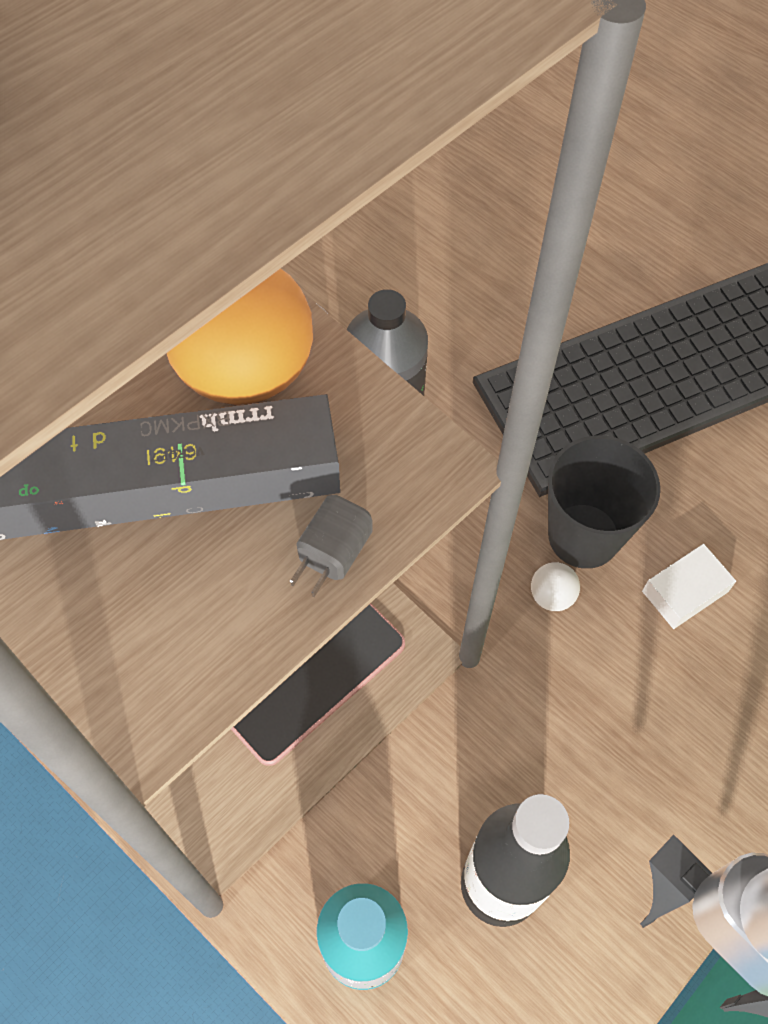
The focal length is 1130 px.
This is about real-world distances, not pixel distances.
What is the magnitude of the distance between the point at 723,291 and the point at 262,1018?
1.217 meters

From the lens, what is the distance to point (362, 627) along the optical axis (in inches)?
36.02

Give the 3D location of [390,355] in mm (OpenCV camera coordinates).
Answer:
(5, -126, 906)

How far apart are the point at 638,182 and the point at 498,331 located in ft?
0.782

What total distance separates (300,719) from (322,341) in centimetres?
33.5

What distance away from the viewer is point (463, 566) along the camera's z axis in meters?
0.955

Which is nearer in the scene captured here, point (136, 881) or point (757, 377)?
point (757, 377)

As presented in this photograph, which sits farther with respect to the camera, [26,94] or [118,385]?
[26,94]

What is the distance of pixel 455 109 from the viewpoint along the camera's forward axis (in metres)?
0.338

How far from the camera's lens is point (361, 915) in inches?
27.67

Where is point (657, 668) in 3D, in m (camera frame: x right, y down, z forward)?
(0.222, 0.127, 0.916)

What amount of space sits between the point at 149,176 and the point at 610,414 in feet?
2.395

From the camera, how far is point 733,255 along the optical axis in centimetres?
110.6

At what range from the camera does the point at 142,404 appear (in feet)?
2.146

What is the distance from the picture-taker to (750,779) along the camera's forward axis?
0.876 metres

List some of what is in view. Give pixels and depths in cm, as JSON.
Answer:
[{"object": "bottle", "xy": [362, 935], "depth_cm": 69.8}, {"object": "keyboard", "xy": [651, 373], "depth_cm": 102.7}]

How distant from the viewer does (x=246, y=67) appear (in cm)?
34.5
